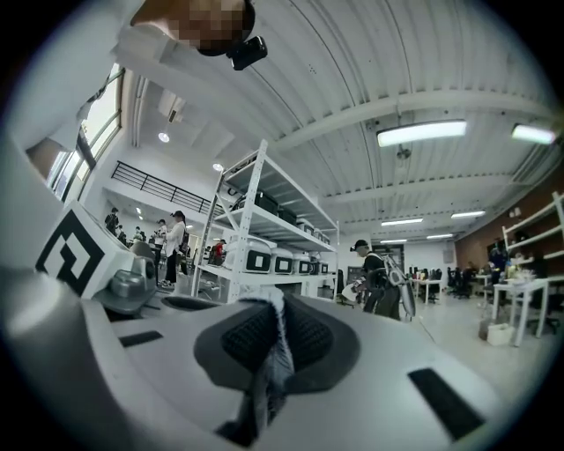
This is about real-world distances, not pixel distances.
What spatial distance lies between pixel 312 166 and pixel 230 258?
7.138 feet

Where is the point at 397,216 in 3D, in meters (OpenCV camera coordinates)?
(3.732, -0.332, 3.548)

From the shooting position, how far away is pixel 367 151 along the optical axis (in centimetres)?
175.0

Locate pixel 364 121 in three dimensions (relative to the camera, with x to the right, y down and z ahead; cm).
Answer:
(104.0, -135.5, 128.5)

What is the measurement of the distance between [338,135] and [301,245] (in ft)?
5.516

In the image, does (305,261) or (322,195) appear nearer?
(305,261)

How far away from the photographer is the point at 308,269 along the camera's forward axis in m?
1.566

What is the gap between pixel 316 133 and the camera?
4.783 feet

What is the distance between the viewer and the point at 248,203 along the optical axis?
2.476 ft

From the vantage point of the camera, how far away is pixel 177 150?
4.227 meters

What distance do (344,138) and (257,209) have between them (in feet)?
5.835

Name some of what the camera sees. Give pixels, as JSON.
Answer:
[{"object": "clothing", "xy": [270, 375]}]

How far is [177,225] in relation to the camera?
2.190 m

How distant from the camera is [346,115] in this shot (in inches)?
46.71

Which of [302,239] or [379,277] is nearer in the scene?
[379,277]

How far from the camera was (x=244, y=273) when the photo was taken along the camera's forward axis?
0.855 metres

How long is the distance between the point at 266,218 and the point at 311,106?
1.521 meters
